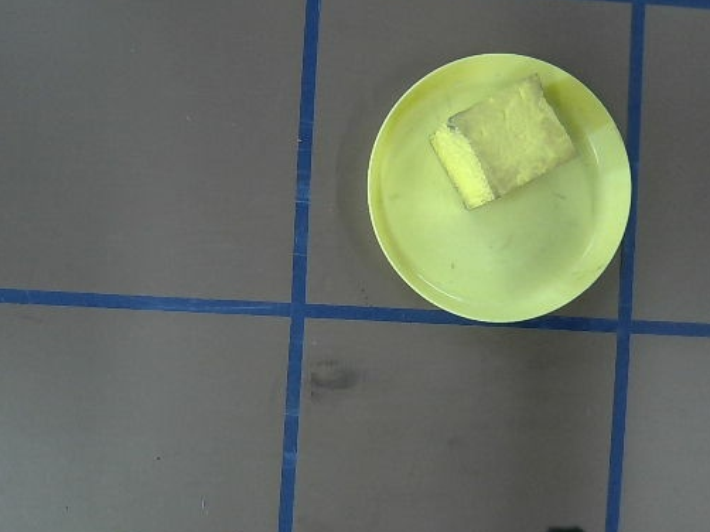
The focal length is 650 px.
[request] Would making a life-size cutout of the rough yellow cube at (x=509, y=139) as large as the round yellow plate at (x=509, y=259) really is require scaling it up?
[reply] yes
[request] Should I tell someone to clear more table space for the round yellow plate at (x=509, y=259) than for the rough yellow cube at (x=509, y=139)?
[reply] yes
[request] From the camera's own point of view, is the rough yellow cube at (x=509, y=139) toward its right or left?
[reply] right
